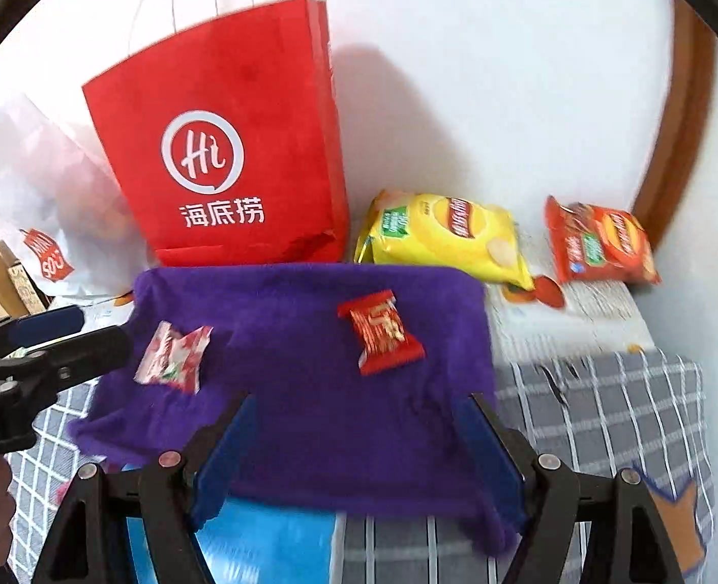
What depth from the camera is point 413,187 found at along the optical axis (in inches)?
14.81

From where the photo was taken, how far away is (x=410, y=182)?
14.67 inches

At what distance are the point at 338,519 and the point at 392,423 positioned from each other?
9.1cm

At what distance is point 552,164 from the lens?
33.2cm

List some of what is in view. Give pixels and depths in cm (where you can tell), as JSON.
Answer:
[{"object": "light-blue cardboard box", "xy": [271, 563], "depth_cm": 11.2}, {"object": "red label", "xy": [49, 256]}]

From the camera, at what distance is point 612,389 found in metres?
0.215

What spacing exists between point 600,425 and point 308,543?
252 mm

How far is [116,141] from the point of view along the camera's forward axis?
0.679 feet

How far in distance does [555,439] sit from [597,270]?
9.00 inches

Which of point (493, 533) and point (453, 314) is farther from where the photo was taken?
point (453, 314)

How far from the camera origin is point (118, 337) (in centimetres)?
10.5

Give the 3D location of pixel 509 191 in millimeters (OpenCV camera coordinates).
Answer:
(199, -136, 368)

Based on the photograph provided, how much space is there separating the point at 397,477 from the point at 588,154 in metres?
0.443

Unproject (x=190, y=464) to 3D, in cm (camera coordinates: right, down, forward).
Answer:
(-4.5, 4.4, 6.4)

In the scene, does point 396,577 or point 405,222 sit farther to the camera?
point 405,222

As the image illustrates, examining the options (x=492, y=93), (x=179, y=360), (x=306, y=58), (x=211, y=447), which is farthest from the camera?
(x=492, y=93)

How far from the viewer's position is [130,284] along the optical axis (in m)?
0.333

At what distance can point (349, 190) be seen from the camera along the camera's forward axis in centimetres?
38.1
